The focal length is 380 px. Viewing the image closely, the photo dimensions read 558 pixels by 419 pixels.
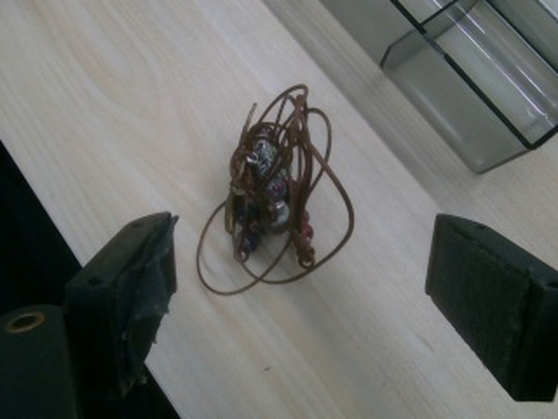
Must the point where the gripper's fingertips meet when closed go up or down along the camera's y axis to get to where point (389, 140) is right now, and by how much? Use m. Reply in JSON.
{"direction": "up", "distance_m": 0.039}

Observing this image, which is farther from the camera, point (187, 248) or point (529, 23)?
point (529, 23)

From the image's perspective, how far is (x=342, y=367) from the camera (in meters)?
0.154

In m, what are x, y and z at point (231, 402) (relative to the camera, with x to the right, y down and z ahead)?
(-0.019, 0.078, 0.151)

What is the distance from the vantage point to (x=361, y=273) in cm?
16.0

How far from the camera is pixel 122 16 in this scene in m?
0.181

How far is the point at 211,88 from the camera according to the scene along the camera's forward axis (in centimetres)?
17.4

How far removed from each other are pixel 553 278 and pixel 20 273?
24.7cm

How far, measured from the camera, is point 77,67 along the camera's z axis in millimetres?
176

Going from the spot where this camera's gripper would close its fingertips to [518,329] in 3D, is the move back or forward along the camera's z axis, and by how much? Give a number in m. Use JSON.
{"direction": "back", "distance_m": 0.042}

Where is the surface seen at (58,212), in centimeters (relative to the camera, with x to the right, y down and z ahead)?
(-9.7, 0.1, 16.3)

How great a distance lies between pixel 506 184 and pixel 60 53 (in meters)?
0.214

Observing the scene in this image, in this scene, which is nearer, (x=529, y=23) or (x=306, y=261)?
(x=306, y=261)

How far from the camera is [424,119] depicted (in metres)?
0.172

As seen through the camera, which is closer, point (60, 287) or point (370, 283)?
point (370, 283)

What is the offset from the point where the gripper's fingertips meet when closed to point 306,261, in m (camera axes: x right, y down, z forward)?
(0.005, 0.011, 0.032)

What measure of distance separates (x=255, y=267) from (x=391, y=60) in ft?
0.355

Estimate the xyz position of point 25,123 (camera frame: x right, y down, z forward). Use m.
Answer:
(-0.118, -0.040, 0.170)

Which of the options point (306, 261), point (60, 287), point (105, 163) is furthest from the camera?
point (60, 287)

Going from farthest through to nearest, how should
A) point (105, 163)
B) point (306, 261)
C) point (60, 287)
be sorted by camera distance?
point (60, 287) → point (105, 163) → point (306, 261)

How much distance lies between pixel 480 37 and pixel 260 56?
0.339ft

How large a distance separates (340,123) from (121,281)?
13.0 centimetres

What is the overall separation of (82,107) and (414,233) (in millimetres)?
160

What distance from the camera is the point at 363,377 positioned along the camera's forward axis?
0.153m

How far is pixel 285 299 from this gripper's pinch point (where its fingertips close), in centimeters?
5.4

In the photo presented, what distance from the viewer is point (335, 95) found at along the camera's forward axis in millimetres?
174

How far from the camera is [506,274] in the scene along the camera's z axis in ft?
0.241
